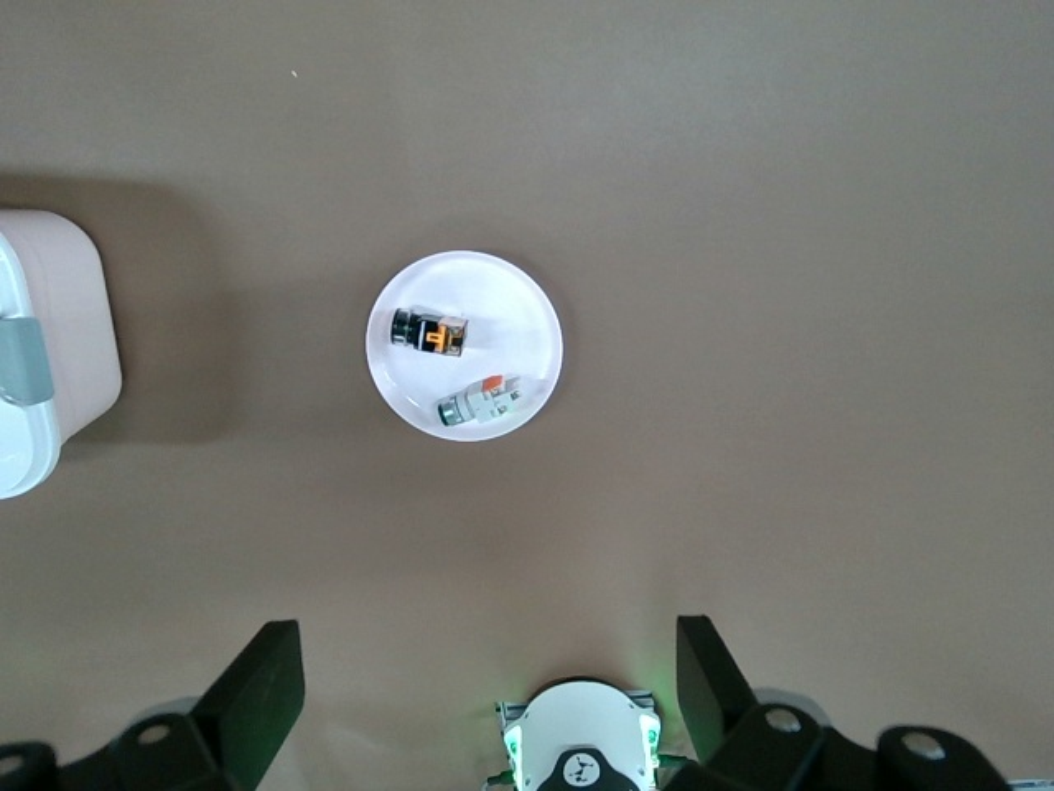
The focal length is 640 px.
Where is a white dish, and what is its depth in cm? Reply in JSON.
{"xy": [514, 336], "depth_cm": 60.6}
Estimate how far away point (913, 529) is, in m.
0.679
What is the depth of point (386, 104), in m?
0.546
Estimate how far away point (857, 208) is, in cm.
57.1
